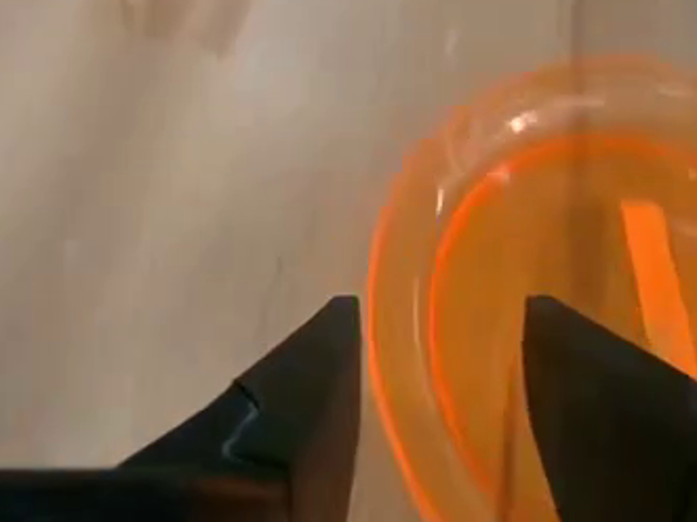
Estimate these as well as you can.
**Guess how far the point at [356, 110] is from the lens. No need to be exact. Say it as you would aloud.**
Eighteen centimetres.

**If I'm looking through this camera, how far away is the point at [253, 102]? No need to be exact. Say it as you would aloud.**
Eighteen centimetres.

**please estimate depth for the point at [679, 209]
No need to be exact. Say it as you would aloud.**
Eighteen centimetres.

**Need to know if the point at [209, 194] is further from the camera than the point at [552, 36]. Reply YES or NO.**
NO.

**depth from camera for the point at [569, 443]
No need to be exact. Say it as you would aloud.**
Nine centimetres.

